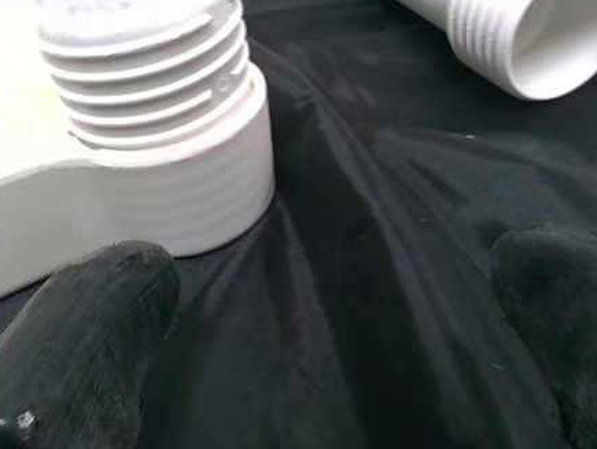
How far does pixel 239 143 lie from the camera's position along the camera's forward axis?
5.29 inches

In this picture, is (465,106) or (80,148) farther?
(465,106)

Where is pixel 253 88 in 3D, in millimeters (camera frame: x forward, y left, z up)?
(140, 12, 35)

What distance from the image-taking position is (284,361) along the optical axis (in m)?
0.129

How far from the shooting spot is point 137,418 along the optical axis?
8.1 cm

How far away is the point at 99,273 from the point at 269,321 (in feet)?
0.221

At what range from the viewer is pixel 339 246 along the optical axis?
0.150m

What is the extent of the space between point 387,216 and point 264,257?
36 millimetres

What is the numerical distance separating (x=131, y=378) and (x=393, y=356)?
0.066 metres

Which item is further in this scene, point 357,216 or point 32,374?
point 357,216

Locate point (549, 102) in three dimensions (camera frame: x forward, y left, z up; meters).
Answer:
(0.189, -0.086, 0.042)

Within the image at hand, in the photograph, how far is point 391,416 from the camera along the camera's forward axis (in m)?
0.117

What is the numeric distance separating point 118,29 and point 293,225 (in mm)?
76

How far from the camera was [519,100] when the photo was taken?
0.190 meters

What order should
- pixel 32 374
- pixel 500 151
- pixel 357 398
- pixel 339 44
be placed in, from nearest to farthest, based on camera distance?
pixel 32 374
pixel 357 398
pixel 500 151
pixel 339 44

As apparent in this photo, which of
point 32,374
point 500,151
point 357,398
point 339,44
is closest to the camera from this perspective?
point 32,374

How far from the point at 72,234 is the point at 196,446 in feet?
0.205

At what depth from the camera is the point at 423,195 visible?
16.1 cm

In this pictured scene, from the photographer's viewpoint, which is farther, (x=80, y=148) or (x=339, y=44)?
(x=339, y=44)

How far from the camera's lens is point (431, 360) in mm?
121

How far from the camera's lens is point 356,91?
20.8 cm

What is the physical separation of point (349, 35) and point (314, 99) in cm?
6.9

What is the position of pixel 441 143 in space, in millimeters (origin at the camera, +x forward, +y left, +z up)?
(176, -45, 26)
